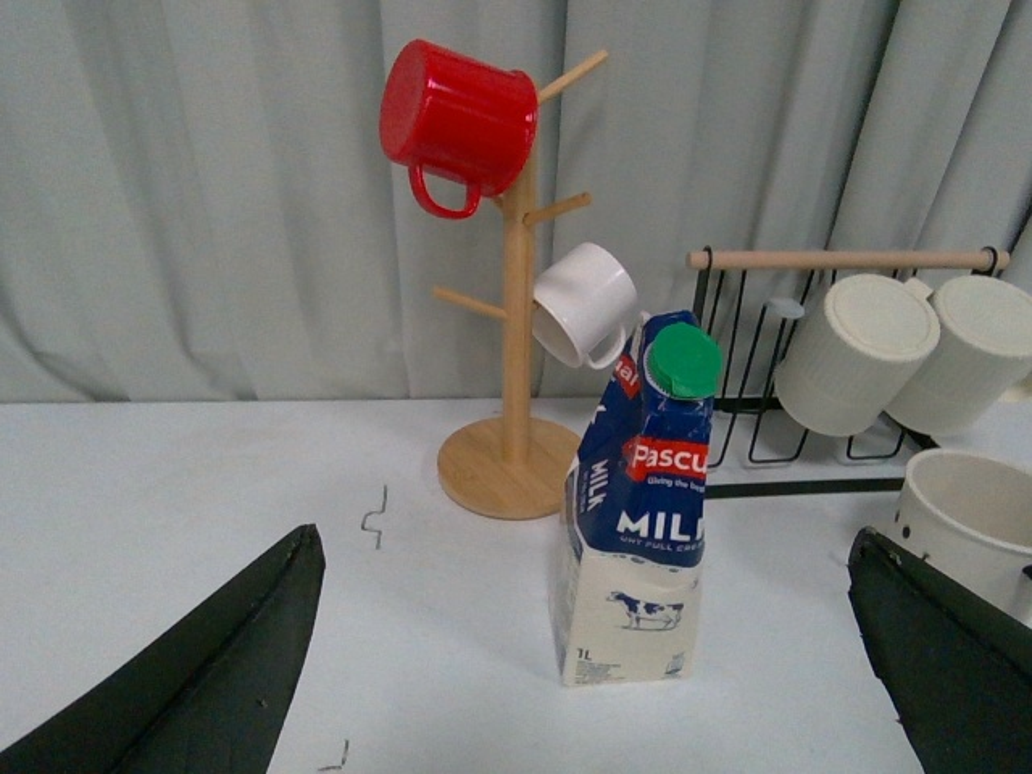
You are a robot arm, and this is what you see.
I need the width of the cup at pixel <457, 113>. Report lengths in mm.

~87 mm

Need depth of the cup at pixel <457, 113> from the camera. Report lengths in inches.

~13.3 in

